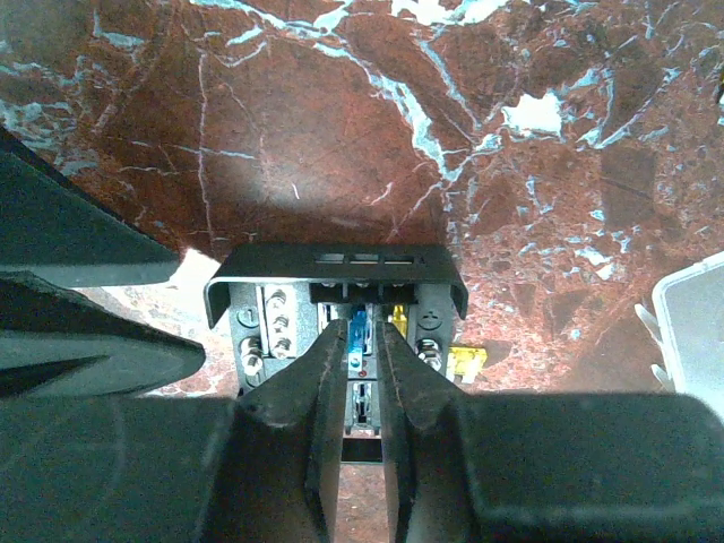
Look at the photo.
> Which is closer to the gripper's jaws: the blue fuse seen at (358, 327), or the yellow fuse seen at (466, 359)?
The blue fuse.
